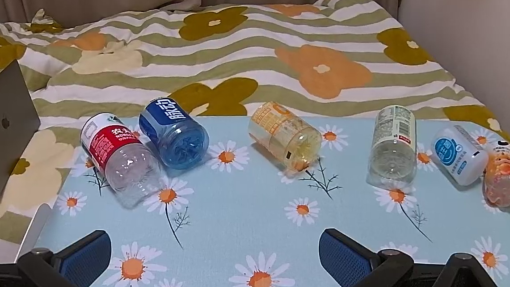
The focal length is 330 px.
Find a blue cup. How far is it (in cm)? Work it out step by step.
Location: (174, 133)
Endpoints: (150, 102), (197, 164)
Size in the image = sqrt((197 - 150)^2 + (164 - 102)^2) = 78 px
Physical size: about 10.3 cm
Distance from the camera = focal length * physical size / size in the image = 330 * 10.3 / 78 = 43.6 cm
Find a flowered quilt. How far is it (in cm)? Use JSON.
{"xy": [310, 57], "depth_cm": 96.1}
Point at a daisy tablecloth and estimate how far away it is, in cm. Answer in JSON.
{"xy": [266, 218], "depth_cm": 36.5}
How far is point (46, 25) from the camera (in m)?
1.421
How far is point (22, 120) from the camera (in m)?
0.753
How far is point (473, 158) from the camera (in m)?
0.333
